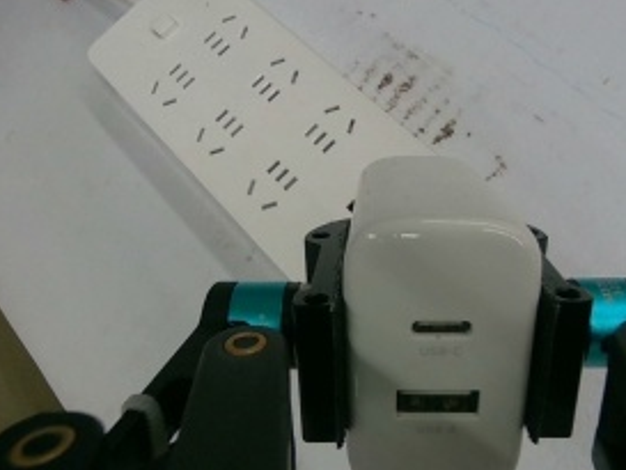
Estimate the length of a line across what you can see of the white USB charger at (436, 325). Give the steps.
Actual span ≈ 2.9 cm
Endpoints: (349, 325), (533, 325)
Span in pixels = 533 - 349 = 184 px
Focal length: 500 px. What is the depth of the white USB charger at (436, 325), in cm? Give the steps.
Distance = focal length · actual span / span in pixels = 500 · 2.9 / 184 = 7.9 cm
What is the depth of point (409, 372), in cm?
8.1
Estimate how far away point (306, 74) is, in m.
0.248
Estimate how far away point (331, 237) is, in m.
0.102
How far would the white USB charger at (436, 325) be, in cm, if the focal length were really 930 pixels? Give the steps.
Distance = focal length · actual span / span in pixels = 930 · 2.9 / 184 = 14.7 cm
